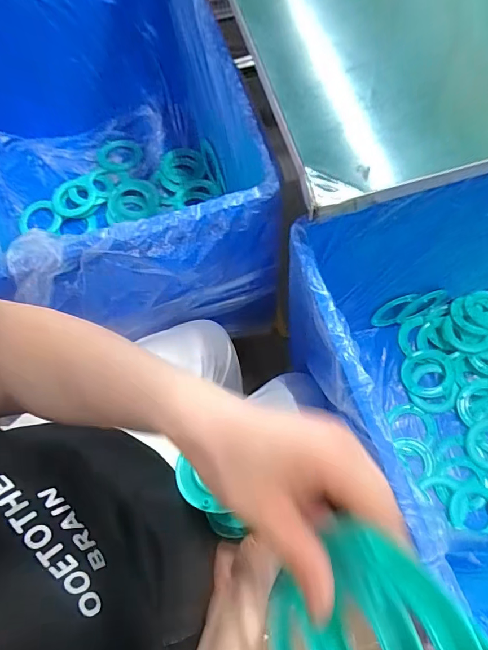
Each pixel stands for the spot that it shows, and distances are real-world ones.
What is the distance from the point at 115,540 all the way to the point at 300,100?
1.716 ft

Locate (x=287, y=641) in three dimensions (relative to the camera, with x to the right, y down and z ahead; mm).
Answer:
(23, 168, 176)

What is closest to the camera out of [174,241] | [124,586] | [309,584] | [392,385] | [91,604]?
[309,584]

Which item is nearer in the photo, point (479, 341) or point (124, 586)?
point (124, 586)

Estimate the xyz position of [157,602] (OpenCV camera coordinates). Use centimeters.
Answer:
(-6.9, 22.4, 27.9)

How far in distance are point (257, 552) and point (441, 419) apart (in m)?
0.598

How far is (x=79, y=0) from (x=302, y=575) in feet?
3.619

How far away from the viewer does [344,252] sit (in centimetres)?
62.2

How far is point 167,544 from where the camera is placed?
31.5 centimetres

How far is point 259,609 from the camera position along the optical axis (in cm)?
28.7

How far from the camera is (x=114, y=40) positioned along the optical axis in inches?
40.12

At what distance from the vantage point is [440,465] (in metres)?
0.716

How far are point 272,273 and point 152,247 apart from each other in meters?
0.249

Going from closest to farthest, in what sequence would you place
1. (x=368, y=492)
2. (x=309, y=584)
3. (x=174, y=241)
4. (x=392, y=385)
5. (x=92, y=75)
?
(x=309, y=584)
(x=368, y=492)
(x=174, y=241)
(x=392, y=385)
(x=92, y=75)

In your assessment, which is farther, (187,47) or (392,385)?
(187,47)

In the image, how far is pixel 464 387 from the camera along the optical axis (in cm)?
78.0

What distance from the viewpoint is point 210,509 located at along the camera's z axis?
34.3cm

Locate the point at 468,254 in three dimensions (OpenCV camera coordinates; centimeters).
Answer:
(39.8, -10.5, 72.7)

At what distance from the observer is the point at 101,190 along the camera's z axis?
41.69 inches

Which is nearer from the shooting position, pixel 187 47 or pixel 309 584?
pixel 309 584

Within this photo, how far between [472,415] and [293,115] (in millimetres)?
613

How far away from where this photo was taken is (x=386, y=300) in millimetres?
787

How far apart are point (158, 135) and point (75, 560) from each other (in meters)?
1.056
